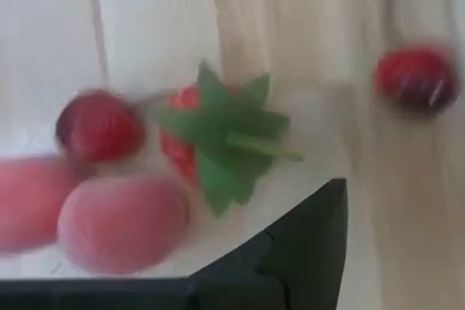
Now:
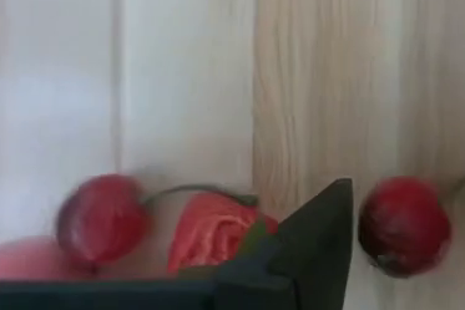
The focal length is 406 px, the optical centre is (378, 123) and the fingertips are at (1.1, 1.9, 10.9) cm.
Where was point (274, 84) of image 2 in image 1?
out of view
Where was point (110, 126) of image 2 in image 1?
[95, 48]
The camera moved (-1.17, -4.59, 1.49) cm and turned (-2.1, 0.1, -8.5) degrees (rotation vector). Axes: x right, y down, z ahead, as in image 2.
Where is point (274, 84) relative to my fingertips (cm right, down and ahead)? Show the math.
In image 1: out of view, so can't triangulate
Depth by eye ≈ 11.9 cm
Right of the camera = (x - centre x) · depth / focal length = (274 - 378) · 11.9 / 406 = -3.0 cm
Down from the camera = (y - centre y) · depth / focal length = (84 - 123) · 11.9 / 406 = -1.1 cm
From the fingertips = (right, down, depth) - fingertips = (-3.0, -1.1, 11.9) - (1.1, 1.9, 10.9) = (-4.1, -3.0, 1.0) cm
Would closing now pinch that exact spot? no
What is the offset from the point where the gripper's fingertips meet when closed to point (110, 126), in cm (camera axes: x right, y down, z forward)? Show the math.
In image 1: (95, 48)
Lens distortion: small
Without the rotation = (95, 48) rotated by (2.1, -0.1, 8.5) degrees = (107, -9)
Shift in y = -9 - 126 = -135 px
Pixels from centre = -9 - 123 = -132 px
Depth = (focal length · move down - pixels from centre · move ahead) / shift = (406 · (-4.59) - (-132) · 1.49) / (-135) = (-1863.54 - (-196.68)) / (-135) = -1666.86 / (-135) = 12.3 cm
Right of the camera = (x - centre x) · depth / focal length = (110 - 378) · 12.3 / 406 = -8.1 cm
Down from the camera = (y - centre y) · depth / focal length = (126 - 123) · 12.3 / 406 = 0.1 cm
From the fingertips = (right, down, depth) - fingertips = (-8.1, 0.1, 12.3) - (1.1, 1.9, 10.9) = (-9.2, -1.8, 1.4) cm
Would closing now pinch that exact spot? no
